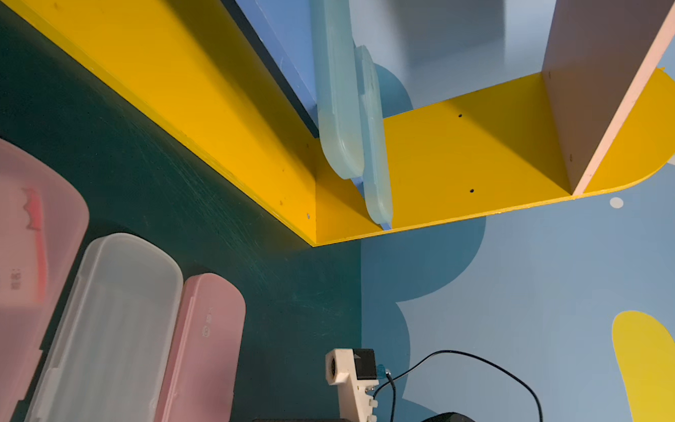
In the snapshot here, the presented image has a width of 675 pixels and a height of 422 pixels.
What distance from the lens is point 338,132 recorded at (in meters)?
0.299

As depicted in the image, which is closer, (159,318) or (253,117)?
(159,318)

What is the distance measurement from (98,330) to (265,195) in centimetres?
26.0

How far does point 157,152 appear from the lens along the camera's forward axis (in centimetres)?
31.5

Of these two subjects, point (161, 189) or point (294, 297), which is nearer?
point (161, 189)

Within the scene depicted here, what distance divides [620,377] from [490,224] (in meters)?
0.382

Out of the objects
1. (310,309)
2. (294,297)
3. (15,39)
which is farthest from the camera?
(310,309)

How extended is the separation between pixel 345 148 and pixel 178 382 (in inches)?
8.99

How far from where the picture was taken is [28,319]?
185 mm

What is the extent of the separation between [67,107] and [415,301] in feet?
2.414

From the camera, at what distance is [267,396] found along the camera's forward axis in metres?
0.394

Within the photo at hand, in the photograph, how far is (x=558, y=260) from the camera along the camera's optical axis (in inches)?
29.21

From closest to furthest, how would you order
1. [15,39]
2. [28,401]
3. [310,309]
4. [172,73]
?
1. [28,401]
2. [15,39]
3. [172,73]
4. [310,309]

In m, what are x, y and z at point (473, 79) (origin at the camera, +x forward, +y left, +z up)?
(0.666, -0.255, 0.225)

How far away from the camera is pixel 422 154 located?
56.7 centimetres

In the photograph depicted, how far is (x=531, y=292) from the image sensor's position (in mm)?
732

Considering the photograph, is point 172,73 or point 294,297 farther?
point 294,297

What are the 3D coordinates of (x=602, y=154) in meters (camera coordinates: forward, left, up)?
(0.382, -0.294, 0.057)

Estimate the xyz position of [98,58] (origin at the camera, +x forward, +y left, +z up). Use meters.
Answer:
(0.270, 0.177, 0.103)

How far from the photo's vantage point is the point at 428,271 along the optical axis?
835 mm

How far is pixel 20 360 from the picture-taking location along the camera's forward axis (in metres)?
0.178

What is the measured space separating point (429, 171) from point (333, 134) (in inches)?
11.62

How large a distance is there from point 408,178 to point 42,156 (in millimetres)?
452
